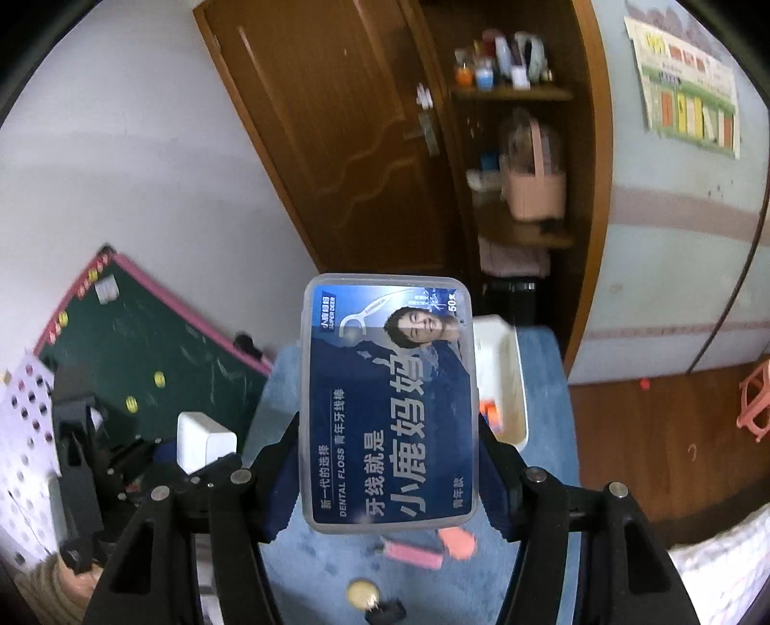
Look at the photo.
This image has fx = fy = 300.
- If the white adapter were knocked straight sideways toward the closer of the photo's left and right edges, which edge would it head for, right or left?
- left
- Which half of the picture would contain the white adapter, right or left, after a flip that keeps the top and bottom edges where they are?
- right
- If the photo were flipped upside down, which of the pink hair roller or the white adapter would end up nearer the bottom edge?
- the white adapter
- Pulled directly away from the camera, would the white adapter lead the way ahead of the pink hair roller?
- no
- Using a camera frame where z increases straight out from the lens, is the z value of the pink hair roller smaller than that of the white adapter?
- no
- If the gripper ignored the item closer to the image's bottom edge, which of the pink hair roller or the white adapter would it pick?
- the white adapter
